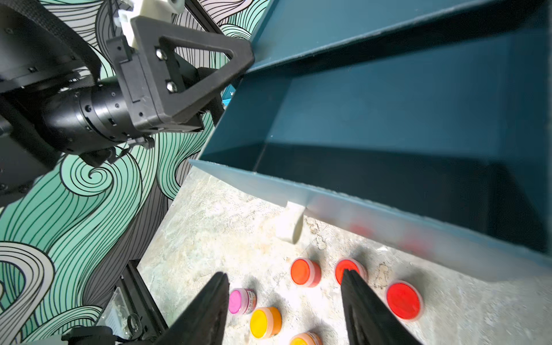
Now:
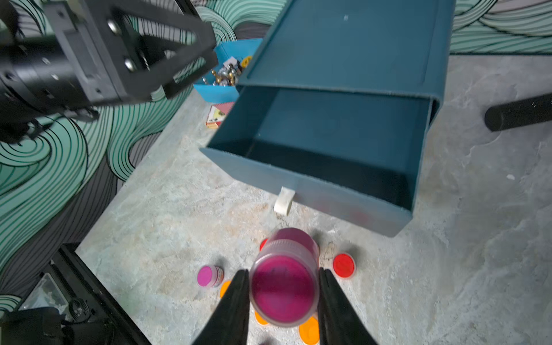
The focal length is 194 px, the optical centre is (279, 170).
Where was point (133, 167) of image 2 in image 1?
[179, 186]
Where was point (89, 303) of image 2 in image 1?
[144, 320]
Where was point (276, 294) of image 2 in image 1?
moved
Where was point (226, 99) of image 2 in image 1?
hidden
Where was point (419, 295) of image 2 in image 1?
out of view
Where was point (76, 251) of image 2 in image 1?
[137, 267]
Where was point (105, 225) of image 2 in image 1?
[157, 243]
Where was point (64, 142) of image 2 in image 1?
[122, 171]
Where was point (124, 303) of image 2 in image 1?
[170, 322]
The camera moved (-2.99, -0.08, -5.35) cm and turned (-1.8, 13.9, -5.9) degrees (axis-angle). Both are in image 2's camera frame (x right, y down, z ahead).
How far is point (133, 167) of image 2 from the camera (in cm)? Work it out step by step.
Same point in image 1: (179, 186)
Lens distortion: small
With the camera's turn undone = (179, 186) rotated by (1.8, -13.9, 5.9) degrees = (109, 167)
Disparity in x = 109 - 133 = -24 px
Pixels from centre = 109 - 279 = -170 px
Depth = (focal length * move right - pixels from centre * move ahead) / disparity = (194 * (-2.99) - (-170) * (-5.35)) / (-24) = (-580.06 - 909.5) / (-24) = -1489.56 / (-24) = 62.1 cm
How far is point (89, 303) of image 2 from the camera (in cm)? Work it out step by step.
Same point in image 1: (144, 320)
Lens distortion: small, but non-square pixels can throw off triangulation
Depth: about 40.5 cm
